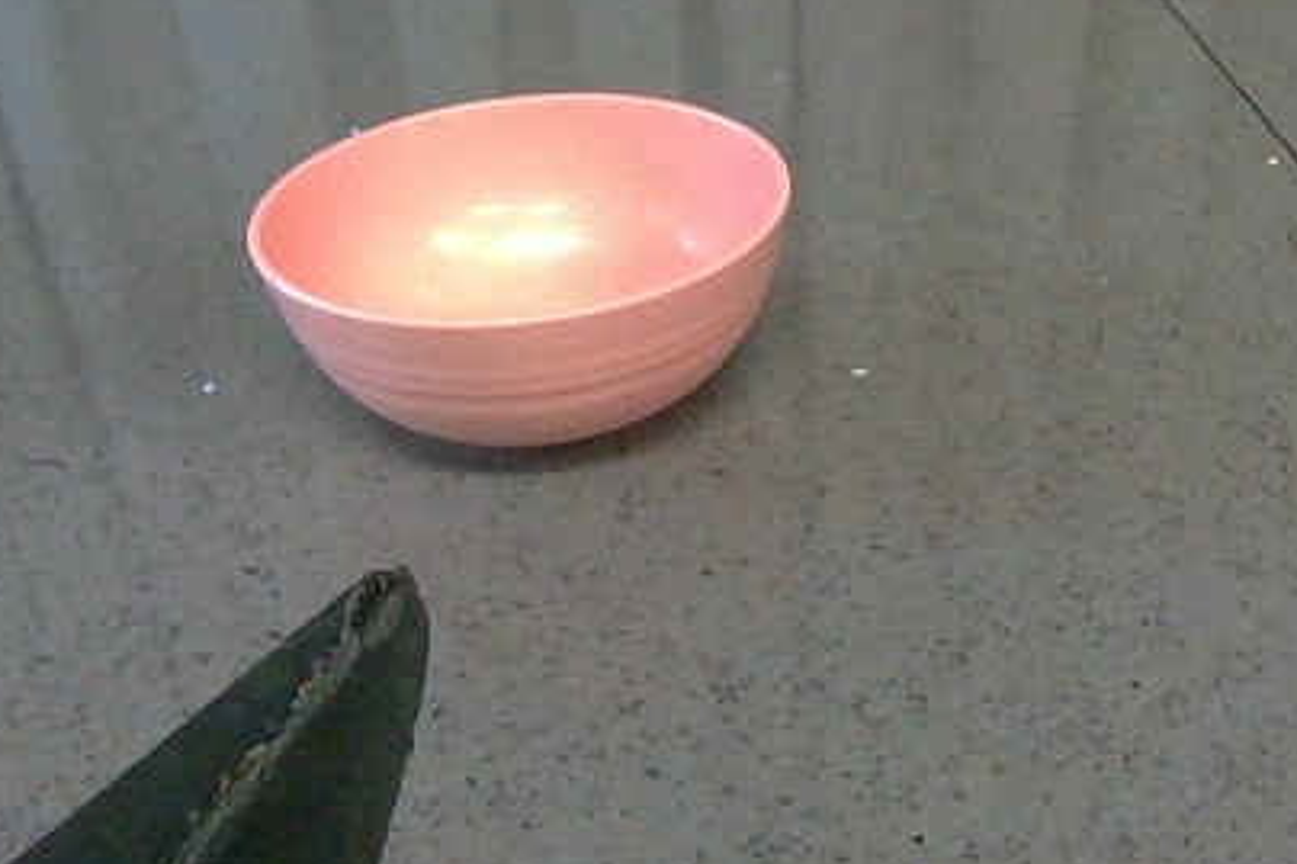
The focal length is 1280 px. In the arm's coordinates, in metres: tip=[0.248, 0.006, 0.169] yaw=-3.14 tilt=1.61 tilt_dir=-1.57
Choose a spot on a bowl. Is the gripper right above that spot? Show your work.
Bowl: pixel (518, 274)
Spot straight below the gripper: below the picture
Offset right in the picture ≈ -0.096 m
Offset up in the picture ≈ 0.262 m
Picture right, in the arm's axes = (cos(yaw), sin(yaw)) = (cos(-3.14), sin(-3.14)) = (-1.000, -0.002)
Picture up, in the arm's axes = (-sin(yaw), cos(yaw)) = (0.002, -1.000)
Move = offset right * picture right + offset up * picture up = -0.096 * (-1.000, -0.002) + 0.262 * (0.002, -1.000) = (0.097, -0.262) m
New position = tip + move = (0.248, 0.006) + (0.097, -0.262) = (0.345, -0.256) m
Distance to move = sqrt(0.097^2 + (-0.262)^2) = 0.279 m
Lined up (within 0.02 m)? 0.279 >= 0.02, so no
